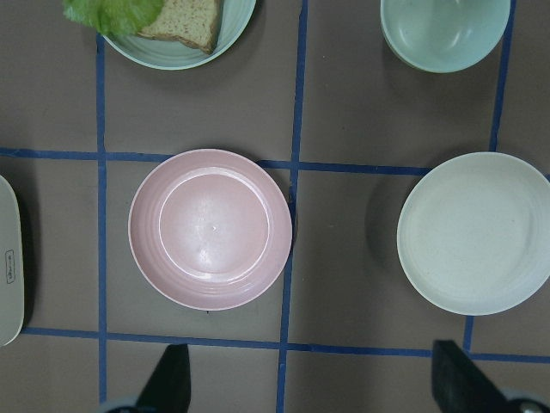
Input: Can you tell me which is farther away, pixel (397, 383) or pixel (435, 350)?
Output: pixel (397, 383)
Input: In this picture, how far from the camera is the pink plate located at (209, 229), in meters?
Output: roughly 0.511 meters
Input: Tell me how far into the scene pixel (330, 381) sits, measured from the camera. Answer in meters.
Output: roughly 0.539 meters
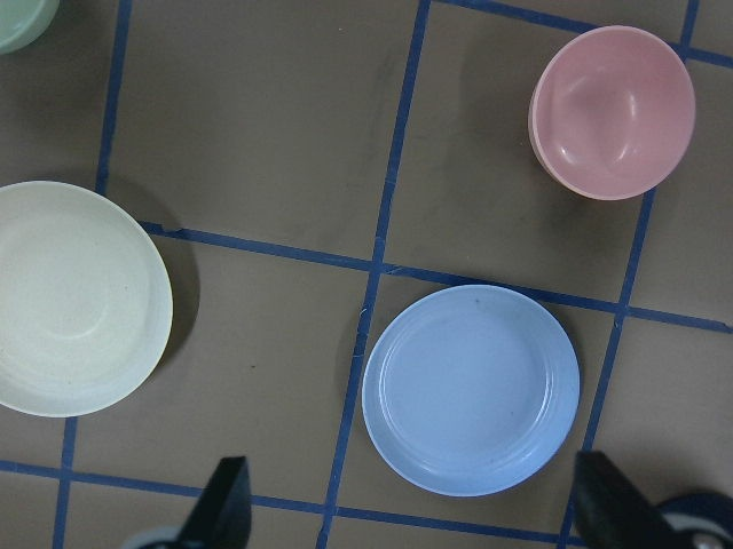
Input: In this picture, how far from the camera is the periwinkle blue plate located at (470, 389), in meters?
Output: roughly 0.507 meters
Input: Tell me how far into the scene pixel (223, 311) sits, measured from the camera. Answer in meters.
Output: roughly 0.483 meters
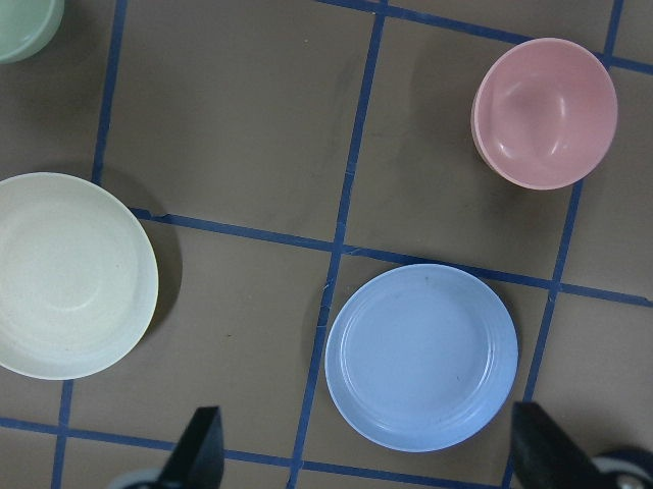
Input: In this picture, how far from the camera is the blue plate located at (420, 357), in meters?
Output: roughly 0.510 meters
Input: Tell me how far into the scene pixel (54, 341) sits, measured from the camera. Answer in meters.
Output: roughly 0.476 meters
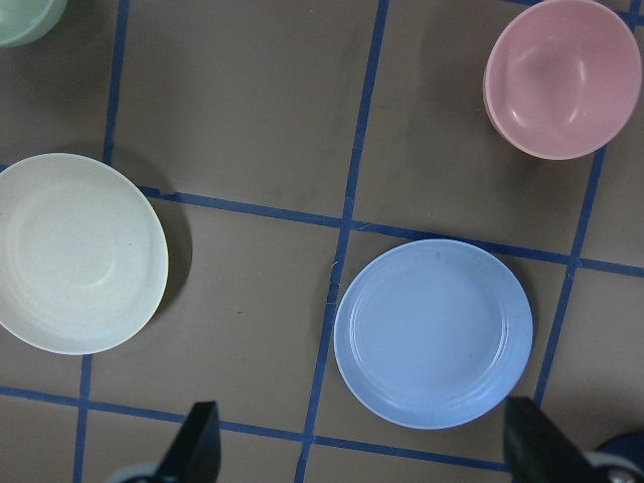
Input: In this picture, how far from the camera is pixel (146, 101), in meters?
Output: roughly 0.461 meters
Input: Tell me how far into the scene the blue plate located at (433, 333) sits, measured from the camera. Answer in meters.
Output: roughly 0.495 meters
